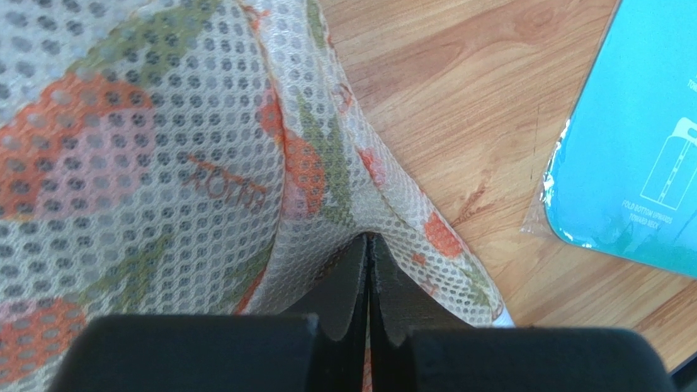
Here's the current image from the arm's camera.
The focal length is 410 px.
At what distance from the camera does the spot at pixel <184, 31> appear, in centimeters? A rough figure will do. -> Somewhere near 11 centimeters.
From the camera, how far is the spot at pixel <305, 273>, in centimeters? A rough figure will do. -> That's 14 centimeters.
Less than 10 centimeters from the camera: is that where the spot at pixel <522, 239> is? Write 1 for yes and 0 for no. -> 0
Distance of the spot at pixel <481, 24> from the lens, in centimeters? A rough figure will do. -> Roughly 14 centimeters.
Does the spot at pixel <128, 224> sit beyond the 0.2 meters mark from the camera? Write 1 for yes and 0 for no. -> 0
